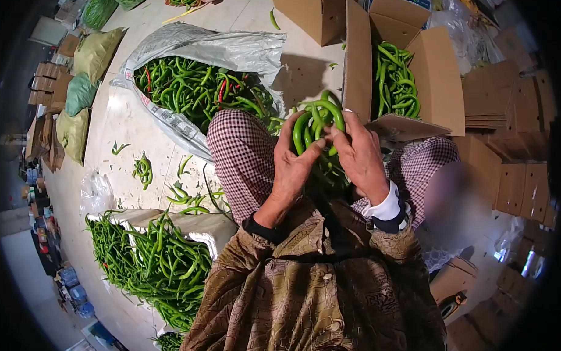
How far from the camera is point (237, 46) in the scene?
0.501m

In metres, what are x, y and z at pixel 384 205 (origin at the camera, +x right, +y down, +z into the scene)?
(0.152, 0.045, 0.242)

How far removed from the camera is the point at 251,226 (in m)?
0.319

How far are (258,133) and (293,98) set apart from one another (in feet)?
1.493

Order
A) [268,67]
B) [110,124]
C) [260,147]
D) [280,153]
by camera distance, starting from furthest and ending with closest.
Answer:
[110,124]
[268,67]
[260,147]
[280,153]

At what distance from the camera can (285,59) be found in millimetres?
681

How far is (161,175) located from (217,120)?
739 millimetres

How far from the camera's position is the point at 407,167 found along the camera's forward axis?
1.147 feet

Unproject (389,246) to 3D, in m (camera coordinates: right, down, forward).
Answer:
(0.191, 0.127, 0.272)

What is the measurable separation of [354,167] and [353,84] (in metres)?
0.208

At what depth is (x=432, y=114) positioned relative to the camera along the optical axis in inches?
14.20

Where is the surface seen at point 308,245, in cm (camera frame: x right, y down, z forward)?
(5.2, 13.3, 33.6)

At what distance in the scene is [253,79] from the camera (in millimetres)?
669

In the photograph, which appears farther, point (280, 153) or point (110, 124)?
point (110, 124)

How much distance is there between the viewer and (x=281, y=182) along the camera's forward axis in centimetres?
30.3

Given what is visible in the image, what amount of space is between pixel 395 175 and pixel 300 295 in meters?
0.335

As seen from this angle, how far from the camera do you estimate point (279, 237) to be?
0.363 metres

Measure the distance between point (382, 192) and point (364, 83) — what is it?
267 millimetres

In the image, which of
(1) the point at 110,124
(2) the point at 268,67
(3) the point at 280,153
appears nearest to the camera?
(3) the point at 280,153

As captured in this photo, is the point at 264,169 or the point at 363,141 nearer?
the point at 363,141

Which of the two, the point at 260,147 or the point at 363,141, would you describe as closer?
the point at 363,141

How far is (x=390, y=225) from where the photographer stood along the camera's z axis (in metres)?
0.254

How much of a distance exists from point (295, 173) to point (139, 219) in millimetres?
788
